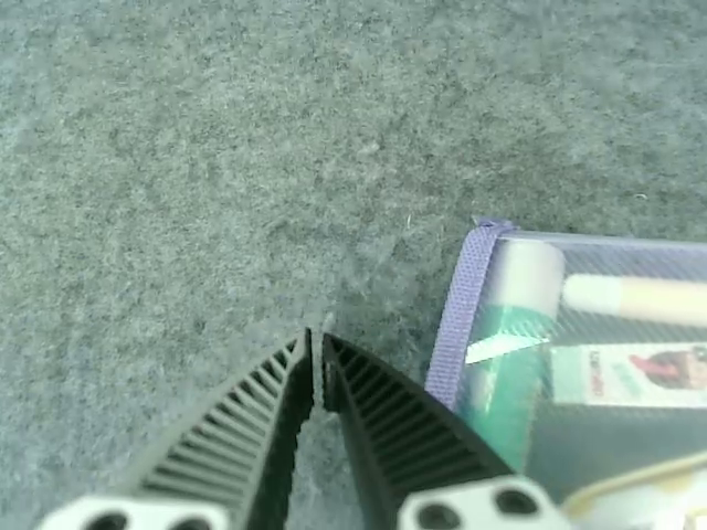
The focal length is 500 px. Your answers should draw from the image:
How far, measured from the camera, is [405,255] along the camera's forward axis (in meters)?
0.174

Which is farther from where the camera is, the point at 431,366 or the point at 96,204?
the point at 96,204

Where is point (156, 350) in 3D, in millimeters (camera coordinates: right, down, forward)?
(-65, 29, 168)

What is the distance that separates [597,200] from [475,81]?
0.066 meters

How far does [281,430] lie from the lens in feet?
0.322

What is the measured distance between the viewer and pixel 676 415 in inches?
5.12

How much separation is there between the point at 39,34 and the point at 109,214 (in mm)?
104

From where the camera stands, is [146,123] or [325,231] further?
[146,123]

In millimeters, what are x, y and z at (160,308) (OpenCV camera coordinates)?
(-66, 15, 173)

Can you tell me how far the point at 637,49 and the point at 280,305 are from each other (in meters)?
0.173

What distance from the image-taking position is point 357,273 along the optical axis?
17.3cm

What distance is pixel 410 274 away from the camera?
171 mm

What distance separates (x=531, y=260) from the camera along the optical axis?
0.159 m

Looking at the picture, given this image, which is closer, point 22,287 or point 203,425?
point 203,425

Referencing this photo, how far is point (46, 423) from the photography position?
161mm

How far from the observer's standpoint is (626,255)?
0.158 metres

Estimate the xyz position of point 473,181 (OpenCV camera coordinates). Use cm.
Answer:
(4.5, -3.0, 18.2)

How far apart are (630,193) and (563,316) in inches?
2.20

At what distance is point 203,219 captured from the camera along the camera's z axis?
18.4cm

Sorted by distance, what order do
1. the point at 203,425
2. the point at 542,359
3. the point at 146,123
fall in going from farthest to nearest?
the point at 146,123 > the point at 542,359 > the point at 203,425

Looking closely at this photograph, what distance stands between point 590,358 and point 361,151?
0.106m

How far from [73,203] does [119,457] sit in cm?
9.6

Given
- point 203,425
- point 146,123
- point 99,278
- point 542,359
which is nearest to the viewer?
point 203,425
